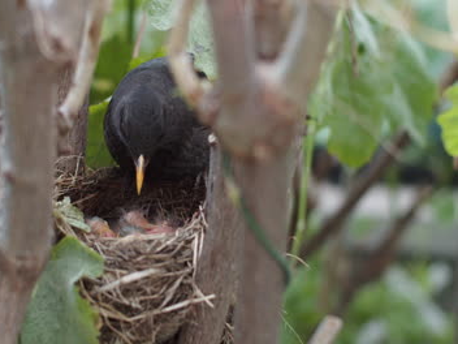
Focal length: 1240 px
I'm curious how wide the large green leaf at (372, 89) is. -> 11.8 cm
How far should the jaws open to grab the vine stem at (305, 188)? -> 0.7 cm
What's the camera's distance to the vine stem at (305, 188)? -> 108.8 cm
